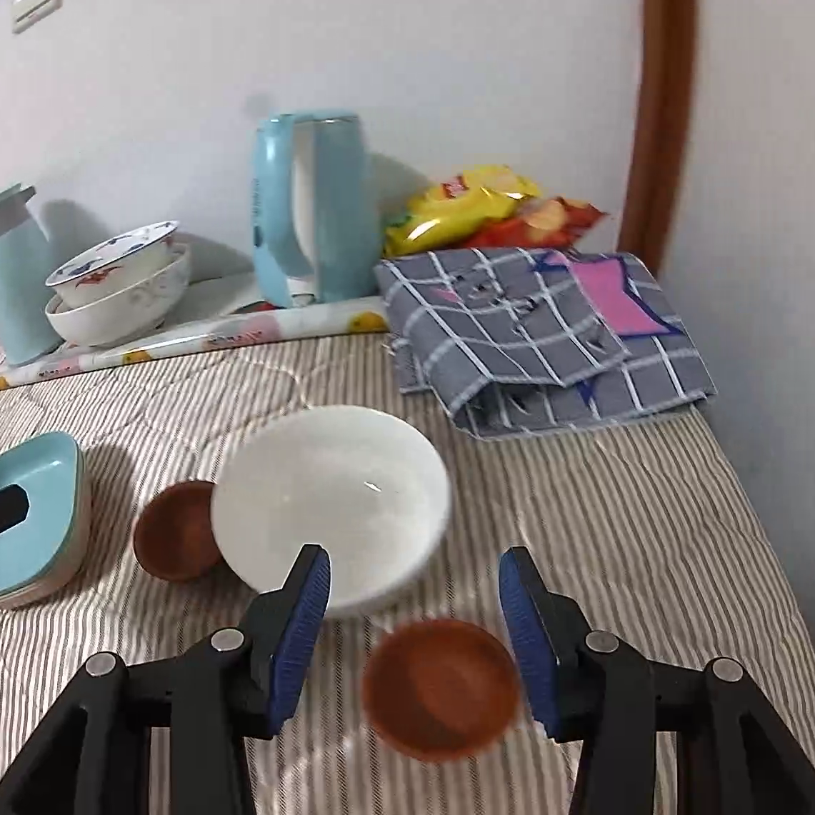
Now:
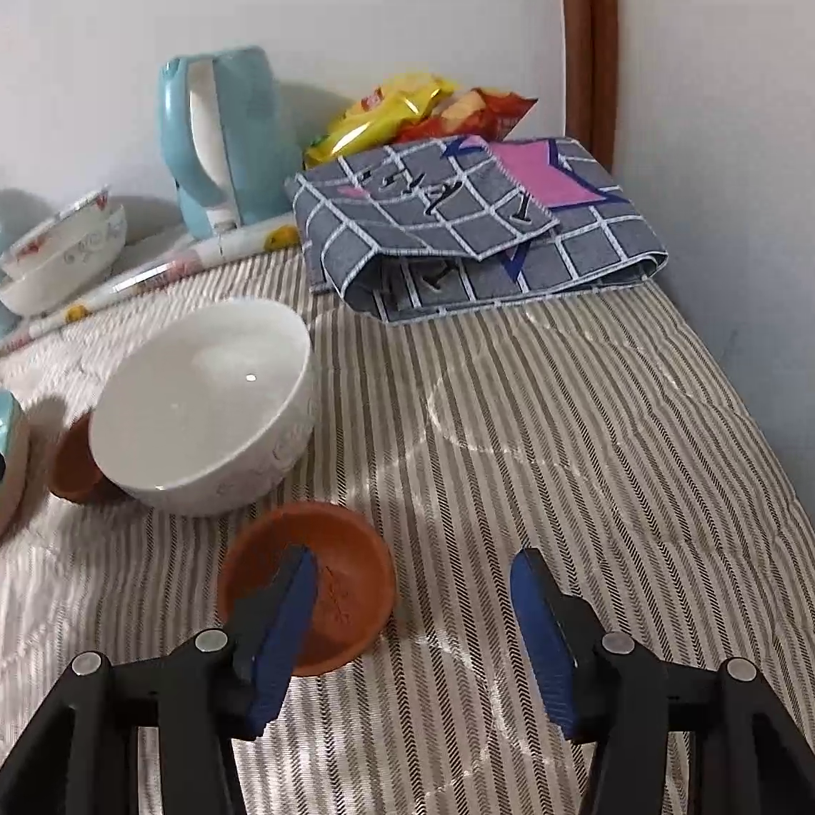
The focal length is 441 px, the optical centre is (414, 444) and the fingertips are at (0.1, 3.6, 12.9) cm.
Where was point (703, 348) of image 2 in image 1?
[736, 480]
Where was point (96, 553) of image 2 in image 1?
[181, 634]
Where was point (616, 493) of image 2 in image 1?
[667, 609]
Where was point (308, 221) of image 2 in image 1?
[409, 323]
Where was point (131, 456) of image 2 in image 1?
[251, 548]
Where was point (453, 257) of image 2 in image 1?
[543, 383]
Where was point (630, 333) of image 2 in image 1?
[679, 464]
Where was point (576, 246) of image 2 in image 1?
[641, 377]
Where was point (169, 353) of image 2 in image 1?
[289, 449]
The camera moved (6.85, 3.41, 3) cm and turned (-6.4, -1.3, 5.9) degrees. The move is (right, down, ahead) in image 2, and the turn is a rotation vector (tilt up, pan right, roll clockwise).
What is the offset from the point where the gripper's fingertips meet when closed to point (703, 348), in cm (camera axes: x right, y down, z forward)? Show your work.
In image 1: (736, 480)
Lens distortion: too large to triangulate
Estimated depth ≈ 25.2 cm
Right of the camera ≈ 19.9 cm
Down from the camera ≈ -6.6 cm
Offset = (right, down, depth) - fingertips = (19.9, -6.6, 25.2) - (0.1, 3.6, 12.9) = (19.8, -10.2, 12.3) cm
Between the fingers? no
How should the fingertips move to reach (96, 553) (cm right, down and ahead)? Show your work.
In image 1: (181, 634)
Lens distortion: too large to triangulate
Estimated depth ≈ 20.0 cm
Right of the camera ≈ -18.3 cm
Down from the camera ≈ 6.3 cm
Offset = (right, down, depth) - fingertips = (-18.3, 6.3, 20.0) - (0.1, 3.6, 12.9) = (-18.4, 2.7, 7.1) cm
Between the fingers? no
